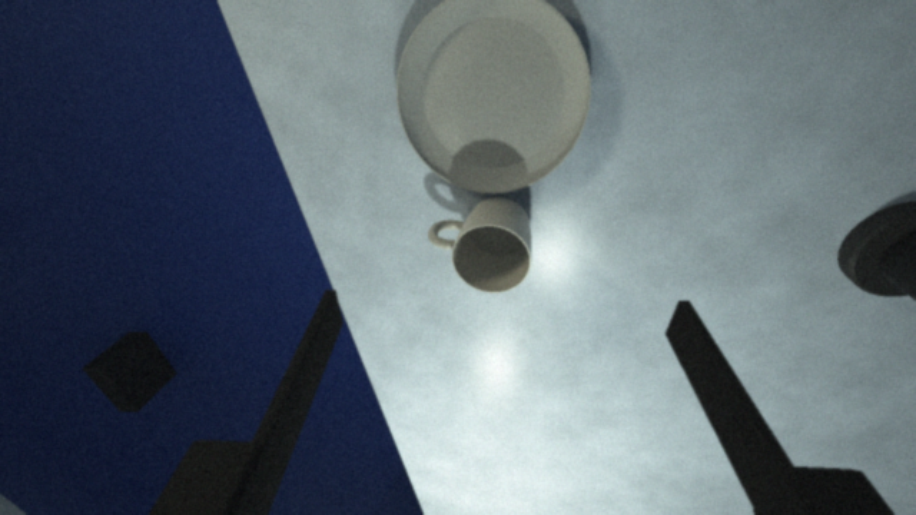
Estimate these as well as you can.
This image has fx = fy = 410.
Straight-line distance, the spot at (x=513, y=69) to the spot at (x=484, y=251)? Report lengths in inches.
7.2
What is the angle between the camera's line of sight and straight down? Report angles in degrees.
33
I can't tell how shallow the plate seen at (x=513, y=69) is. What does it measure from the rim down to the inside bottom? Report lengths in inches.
0.6
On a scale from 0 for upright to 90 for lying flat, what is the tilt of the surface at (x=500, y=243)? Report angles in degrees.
90
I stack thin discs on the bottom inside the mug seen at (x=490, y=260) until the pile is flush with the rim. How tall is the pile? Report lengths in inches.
2.5
